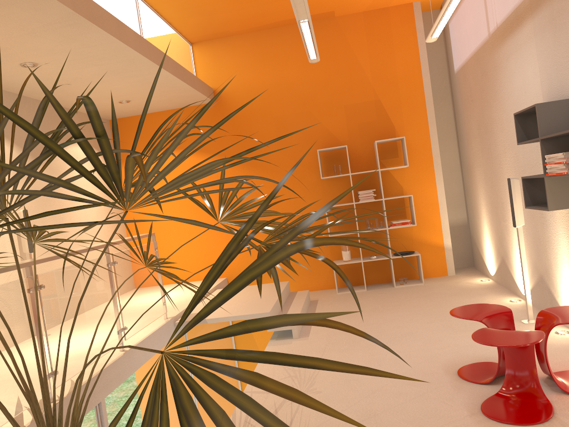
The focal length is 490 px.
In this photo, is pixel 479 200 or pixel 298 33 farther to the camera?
pixel 298 33

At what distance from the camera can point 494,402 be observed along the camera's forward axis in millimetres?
3002

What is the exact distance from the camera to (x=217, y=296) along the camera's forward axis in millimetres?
1073

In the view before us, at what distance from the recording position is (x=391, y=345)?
4.35m

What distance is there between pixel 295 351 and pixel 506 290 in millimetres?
2747

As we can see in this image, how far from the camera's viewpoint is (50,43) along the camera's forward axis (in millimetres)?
4062

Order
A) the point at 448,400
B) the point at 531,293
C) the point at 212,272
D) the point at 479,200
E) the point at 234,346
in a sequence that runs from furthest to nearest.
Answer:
the point at 234,346 > the point at 479,200 > the point at 531,293 > the point at 448,400 > the point at 212,272

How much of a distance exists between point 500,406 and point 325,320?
8.02 ft

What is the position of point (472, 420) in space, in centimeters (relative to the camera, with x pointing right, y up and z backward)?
(109, -120, -285)

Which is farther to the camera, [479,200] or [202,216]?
[202,216]

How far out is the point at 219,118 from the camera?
23.8 feet

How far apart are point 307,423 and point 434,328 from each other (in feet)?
6.63

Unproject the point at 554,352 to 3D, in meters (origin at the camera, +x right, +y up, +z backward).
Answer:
(2.02, -1.04, -3.68)

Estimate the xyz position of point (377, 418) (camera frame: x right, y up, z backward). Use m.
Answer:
(0.57, -1.26, -3.03)

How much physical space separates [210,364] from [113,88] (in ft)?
17.4

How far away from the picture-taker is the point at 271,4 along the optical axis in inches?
244

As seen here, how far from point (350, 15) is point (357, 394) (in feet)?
17.7

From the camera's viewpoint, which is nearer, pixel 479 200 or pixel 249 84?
pixel 479 200

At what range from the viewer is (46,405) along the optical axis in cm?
198

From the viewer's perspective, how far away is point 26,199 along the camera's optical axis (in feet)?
4.53

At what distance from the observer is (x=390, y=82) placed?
6.93m

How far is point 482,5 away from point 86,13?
4005 millimetres

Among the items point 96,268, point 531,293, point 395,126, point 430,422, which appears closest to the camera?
point 430,422
